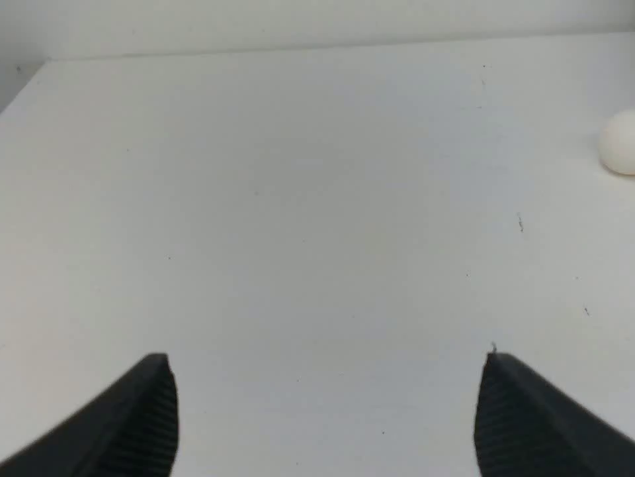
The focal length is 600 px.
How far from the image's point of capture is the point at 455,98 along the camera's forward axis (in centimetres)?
47.0

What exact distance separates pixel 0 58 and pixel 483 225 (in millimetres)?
495

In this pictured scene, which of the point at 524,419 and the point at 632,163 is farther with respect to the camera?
the point at 632,163

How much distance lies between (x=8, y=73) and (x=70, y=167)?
24.8 centimetres

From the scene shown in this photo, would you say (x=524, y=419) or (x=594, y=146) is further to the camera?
(x=594, y=146)

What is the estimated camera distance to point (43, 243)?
35.8cm

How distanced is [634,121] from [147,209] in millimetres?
303

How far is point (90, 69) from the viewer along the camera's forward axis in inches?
21.24

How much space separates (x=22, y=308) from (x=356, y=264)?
18.2 cm

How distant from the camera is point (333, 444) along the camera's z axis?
252 millimetres

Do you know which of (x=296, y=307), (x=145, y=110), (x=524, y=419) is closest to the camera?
(x=524, y=419)

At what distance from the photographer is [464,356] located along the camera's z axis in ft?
0.93

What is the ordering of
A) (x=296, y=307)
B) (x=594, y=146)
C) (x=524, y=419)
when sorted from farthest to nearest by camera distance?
(x=594, y=146) → (x=296, y=307) → (x=524, y=419)

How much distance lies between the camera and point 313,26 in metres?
0.55

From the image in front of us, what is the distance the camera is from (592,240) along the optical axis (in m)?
0.34

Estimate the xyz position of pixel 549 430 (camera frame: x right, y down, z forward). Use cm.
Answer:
(3.4, 2.8, 8.8)

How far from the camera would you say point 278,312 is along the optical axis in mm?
309

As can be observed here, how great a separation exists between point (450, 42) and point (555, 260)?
0.29m

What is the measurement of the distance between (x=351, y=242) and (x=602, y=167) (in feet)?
0.58

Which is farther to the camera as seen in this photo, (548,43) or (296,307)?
(548,43)

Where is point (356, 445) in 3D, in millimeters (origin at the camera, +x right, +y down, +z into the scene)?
(17, 87, 251)

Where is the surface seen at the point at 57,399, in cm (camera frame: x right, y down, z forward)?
(-11.9, 7.4, 27.4)

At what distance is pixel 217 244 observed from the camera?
35.1 centimetres
